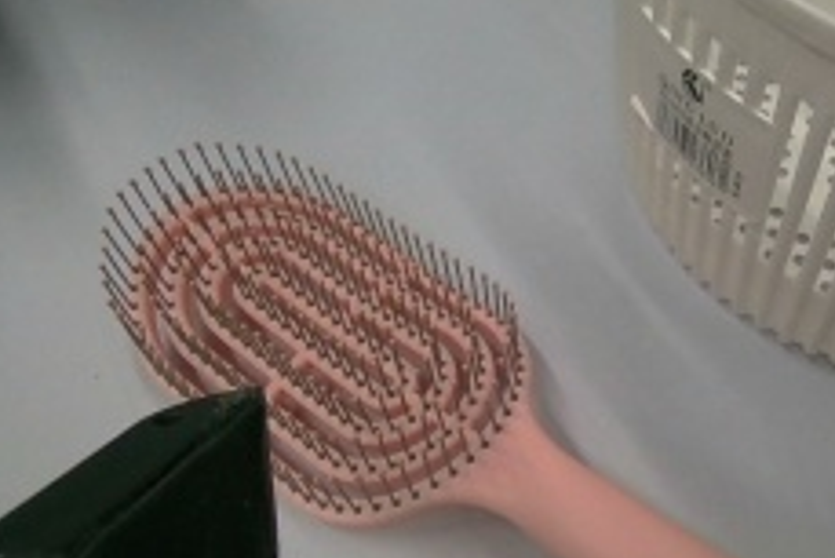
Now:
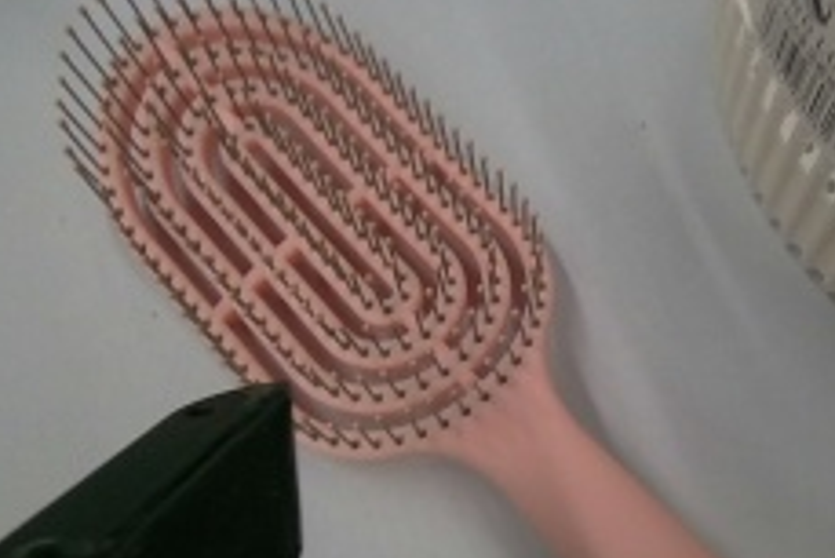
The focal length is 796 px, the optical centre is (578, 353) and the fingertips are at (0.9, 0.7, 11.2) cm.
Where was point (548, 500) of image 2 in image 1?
[550, 520]
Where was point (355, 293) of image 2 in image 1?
[362, 386]
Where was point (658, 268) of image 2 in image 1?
[615, 335]
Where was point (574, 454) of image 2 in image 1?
[569, 475]
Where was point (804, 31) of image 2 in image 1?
[688, 113]
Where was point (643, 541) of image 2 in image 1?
[640, 535]
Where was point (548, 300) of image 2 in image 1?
[527, 365]
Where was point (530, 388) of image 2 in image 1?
[522, 431]
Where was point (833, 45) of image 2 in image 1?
[711, 116]
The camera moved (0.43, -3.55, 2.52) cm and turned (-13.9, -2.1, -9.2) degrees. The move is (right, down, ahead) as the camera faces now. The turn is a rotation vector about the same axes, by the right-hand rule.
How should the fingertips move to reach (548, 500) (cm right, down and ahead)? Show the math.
Match in image 1: (550, 520)
Lens distortion: small
With the camera's turn undone = (550, 520) rotated by (13.9, 2.1, 9.2) degrees = (569, 321)
Disparity in y = 321 - 500 = -179 px
Pixels from centre = 321 - 353 = -32 px
Depth = (focal length * move down - pixels from centre * move ahead) / disparity = (796 * (-3.55) - (-32) * 2.52) / (-179) = (-2825.8 - (-80.64)) / (-179) = -2745.16 / (-179) = 15.3 cm
Right of the camera = (x - centre x) * depth / focal length = (548 - 578) * 15.3 / 796 = -0.6 cm
Down from the camera = (y - centre y) * depth / focal length = (500 - 353) * 15.3 / 796 = 2.8 cm
From the fingertips = (right, down, depth) - fingertips = (-0.6, 2.8, 15.3) - (0.9, 0.7, 11.2) = (-1.5, 2.1, 4.1) cm
Between the fingers? no
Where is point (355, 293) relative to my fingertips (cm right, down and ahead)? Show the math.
Match in image 1: (362, 386)
Lens distortion: small
With the camera's turn undone = (362, 386) rotated by (13.9, 2.1, 9.2) degrees = (401, 158)
Disparity in y = 158 - 293 = -135 px
Pixels from centre = 158 - 353 = -195 px
Depth = (focal length * move down - pixels from centre * move ahead) / disparity = (796 * (-3.55) - (-195) * 2.52) / (-135) = (-2825.8 - (-491.4)) / (-135) = -2334.4 / (-135) = 17.3 cm
Right of the camera = (x - centre x) * depth / focal length = (355 - 578) * 17.3 / 796 = -4.8 cm
Down from the camera = (y - centre y) * depth / focal length = (293 - 353) * 17.3 / 796 = -1.3 cm
From the fingertips = (right, down, depth) - fingertips = (-4.8, -1.3, 17.3) - (0.9, 0.7, 11.2) = (-5.7, -2.0, 6.1) cm
Between the fingers? no
